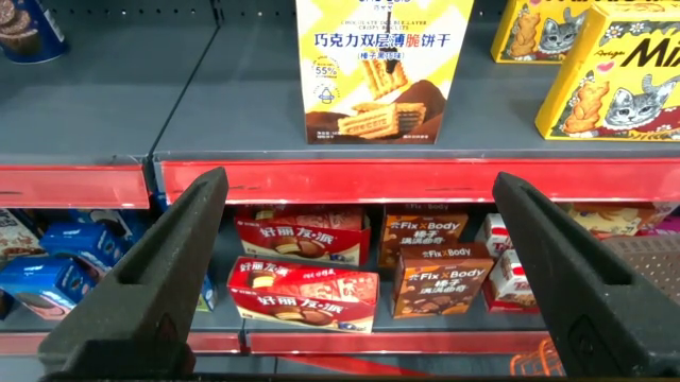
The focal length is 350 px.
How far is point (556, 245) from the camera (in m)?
0.086
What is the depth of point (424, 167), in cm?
27.7
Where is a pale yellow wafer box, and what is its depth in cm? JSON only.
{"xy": [380, 46], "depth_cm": 22.8}
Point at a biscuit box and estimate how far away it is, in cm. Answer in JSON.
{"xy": [320, 297], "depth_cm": 50.5}
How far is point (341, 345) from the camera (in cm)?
57.5
